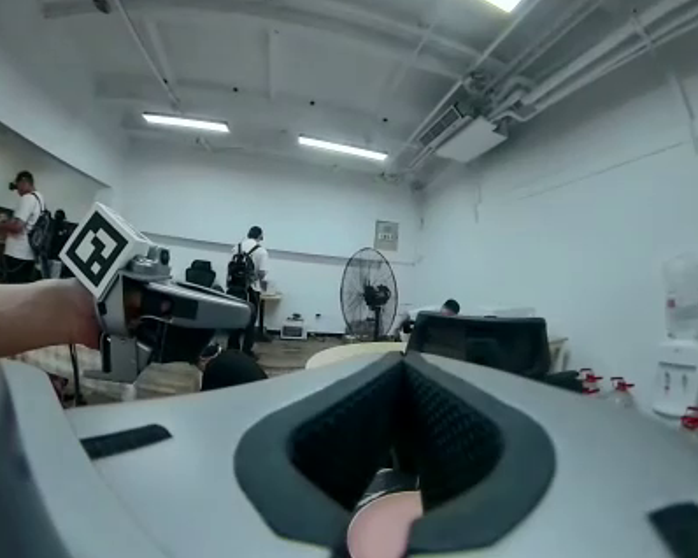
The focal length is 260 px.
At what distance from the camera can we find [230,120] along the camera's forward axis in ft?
12.058

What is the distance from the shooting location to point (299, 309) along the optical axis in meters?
4.788

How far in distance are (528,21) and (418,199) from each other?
3680 mm

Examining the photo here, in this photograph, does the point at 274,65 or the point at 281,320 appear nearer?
the point at 274,65

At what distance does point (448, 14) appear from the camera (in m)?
1.511

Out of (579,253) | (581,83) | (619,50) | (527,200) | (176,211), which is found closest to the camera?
(619,50)

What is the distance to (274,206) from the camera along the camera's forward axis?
14.990ft

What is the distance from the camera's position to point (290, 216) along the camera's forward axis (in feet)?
15.151

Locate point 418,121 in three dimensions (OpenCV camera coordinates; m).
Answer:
(0.949, -2.265, 3.310)

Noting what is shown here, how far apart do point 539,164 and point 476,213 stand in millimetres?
1151

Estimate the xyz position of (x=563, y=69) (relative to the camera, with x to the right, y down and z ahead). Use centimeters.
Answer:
(153.6, -150.5, 115.2)

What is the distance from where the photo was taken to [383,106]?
3096 millimetres

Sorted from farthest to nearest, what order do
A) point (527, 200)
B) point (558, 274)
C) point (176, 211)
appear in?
point (176, 211)
point (527, 200)
point (558, 274)

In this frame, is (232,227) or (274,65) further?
(232,227)

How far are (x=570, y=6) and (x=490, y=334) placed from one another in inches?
99.39

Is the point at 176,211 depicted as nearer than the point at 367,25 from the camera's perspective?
No

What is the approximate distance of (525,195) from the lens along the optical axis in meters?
2.305

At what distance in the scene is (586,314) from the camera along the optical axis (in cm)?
161.0

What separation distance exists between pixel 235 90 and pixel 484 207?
377.0cm

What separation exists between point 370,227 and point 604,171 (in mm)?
3793

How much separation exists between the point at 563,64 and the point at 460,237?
2551 millimetres

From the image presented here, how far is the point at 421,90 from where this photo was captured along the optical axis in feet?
8.614

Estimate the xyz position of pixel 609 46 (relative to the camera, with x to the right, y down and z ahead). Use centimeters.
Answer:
(161.9, -143.9, 76.2)
